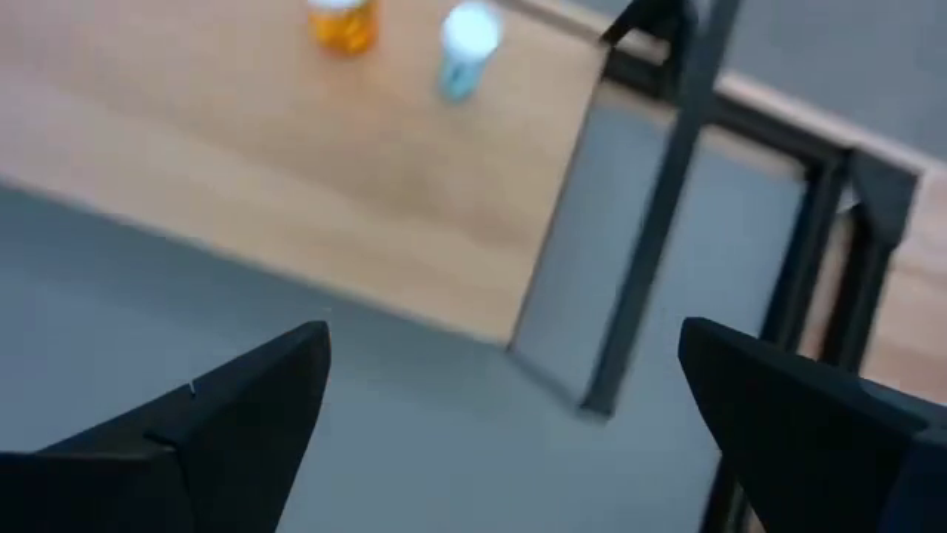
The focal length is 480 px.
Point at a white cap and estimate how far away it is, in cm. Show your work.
Pixel: (471, 30)
Edges: (443, 31), (500, 31)
Span in the image = 500 − 443 = 57 px
True span ≈ 2.8 cm
Distance = focal length × true span / span in the image = 480 × 2.8 / 57 = 23.6 cm
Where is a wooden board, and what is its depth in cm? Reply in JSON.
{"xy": [287, 154], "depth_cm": 27.2}
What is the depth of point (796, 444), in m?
0.076
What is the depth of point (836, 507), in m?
0.070
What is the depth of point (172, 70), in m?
0.263
